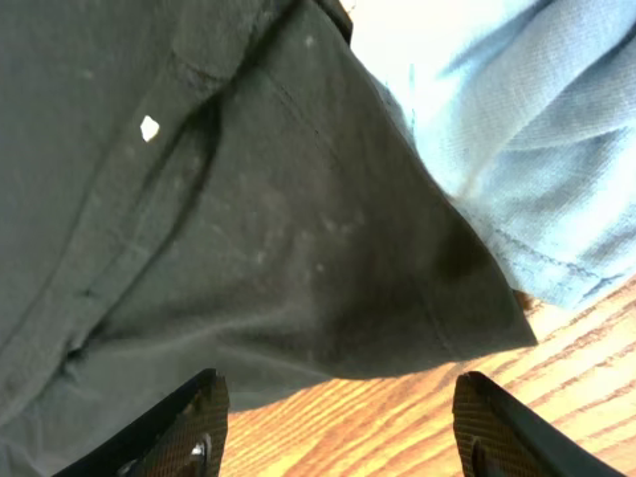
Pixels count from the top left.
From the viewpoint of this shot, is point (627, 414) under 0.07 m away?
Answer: no
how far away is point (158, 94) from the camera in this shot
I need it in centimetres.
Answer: 13.6 cm
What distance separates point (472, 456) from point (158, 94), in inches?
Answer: 5.1 in
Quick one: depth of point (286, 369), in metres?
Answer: 0.171 m
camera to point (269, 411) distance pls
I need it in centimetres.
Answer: 19.3 cm
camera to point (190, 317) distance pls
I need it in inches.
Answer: 6.9 in
